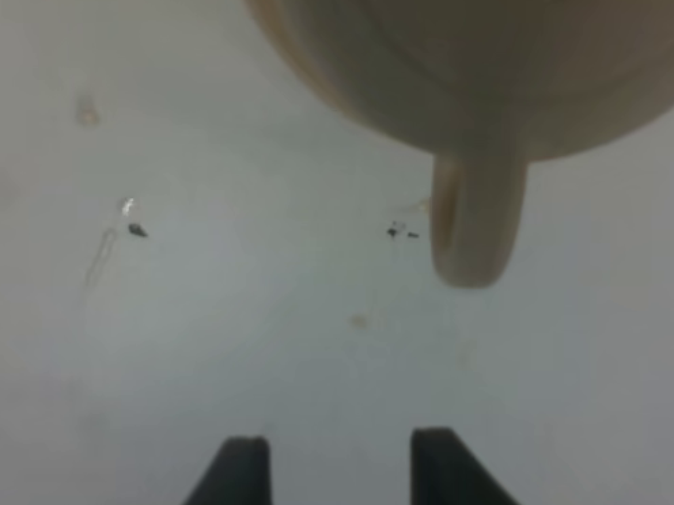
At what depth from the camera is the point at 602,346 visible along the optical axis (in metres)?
0.229

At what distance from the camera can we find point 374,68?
5.42 inches

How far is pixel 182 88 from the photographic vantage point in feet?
0.652

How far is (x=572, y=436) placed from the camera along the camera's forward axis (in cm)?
24.1

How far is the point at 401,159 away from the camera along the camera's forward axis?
8.10 inches

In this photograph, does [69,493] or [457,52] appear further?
[69,493]

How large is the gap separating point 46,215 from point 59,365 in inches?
1.79

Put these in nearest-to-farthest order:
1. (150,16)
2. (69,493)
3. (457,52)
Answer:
1. (457,52)
2. (150,16)
3. (69,493)

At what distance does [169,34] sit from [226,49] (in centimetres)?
1.4

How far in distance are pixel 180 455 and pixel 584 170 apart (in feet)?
0.455

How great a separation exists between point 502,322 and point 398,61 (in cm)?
10.9

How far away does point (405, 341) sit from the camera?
0.227 meters

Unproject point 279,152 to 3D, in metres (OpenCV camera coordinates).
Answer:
(-0.014, -0.025, 0.205)

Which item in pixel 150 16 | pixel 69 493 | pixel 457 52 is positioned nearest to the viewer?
pixel 457 52

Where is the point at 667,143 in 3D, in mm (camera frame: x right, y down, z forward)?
(80, -26, 206)

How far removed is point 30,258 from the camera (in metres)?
0.217

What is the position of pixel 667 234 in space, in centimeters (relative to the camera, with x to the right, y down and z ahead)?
(8.4, -0.5, 21.6)

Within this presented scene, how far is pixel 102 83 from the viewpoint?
0.198 m

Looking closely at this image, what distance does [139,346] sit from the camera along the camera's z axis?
8.97 inches

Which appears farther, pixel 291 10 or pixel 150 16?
pixel 150 16

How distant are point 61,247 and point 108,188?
0.022 metres

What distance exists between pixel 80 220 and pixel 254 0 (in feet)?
0.236

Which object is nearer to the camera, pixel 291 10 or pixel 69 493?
pixel 291 10
